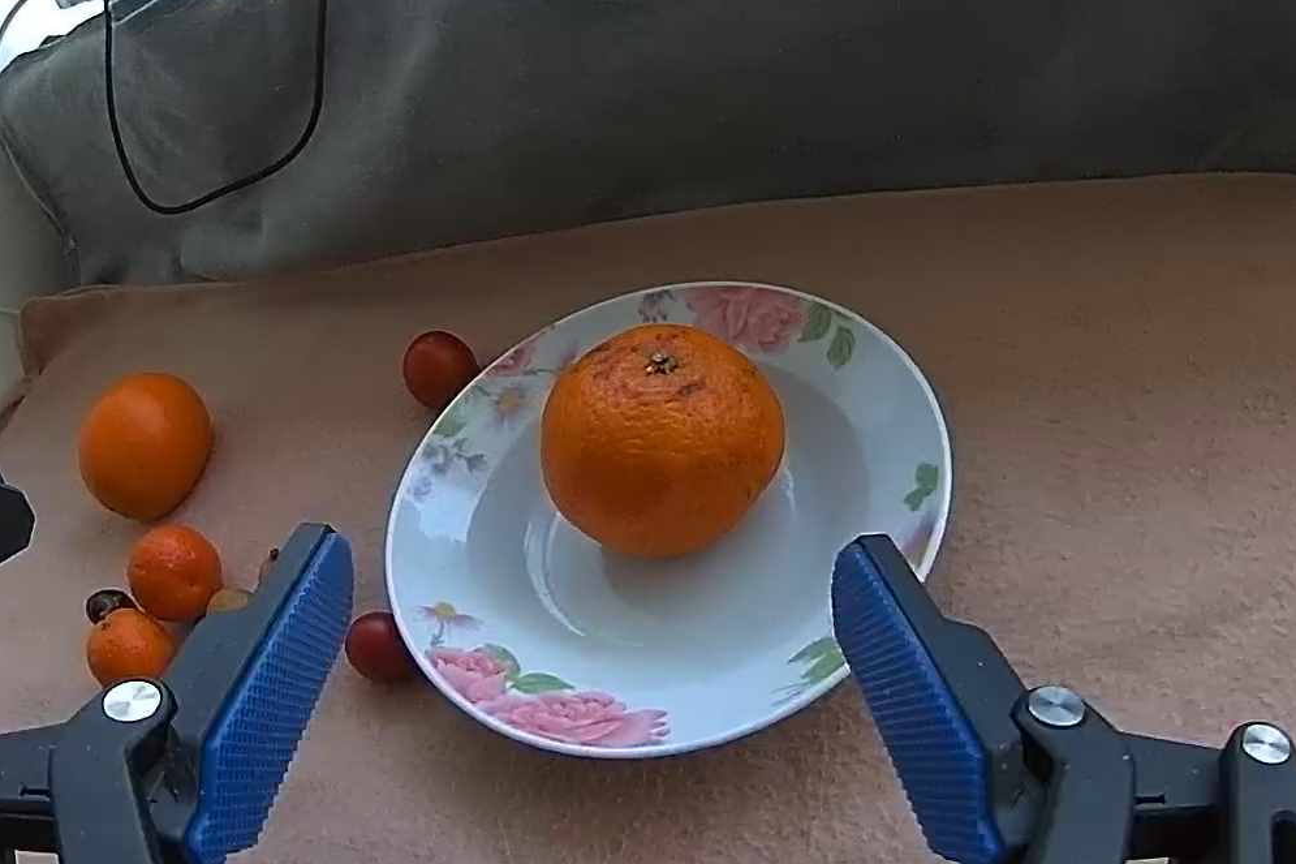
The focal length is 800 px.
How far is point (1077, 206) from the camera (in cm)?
28.8
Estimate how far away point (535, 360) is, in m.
0.303
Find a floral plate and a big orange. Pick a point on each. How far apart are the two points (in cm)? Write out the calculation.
Floral plate: at (577, 648), depth ≈ 22.7 cm
Big orange: at (663, 430), depth ≈ 22.2 cm
Offset in the image plane ≈ 7.1 cm
Depth offset = 22.7 − 22.2 = 0.5 cm
Total distance = √(offset in the image plane² + depth offset²) = √(7.1² + 0.5²) = 7.1 cm
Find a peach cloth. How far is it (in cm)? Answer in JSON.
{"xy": [1243, 484], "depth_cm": 18.7}
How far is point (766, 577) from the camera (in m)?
0.230
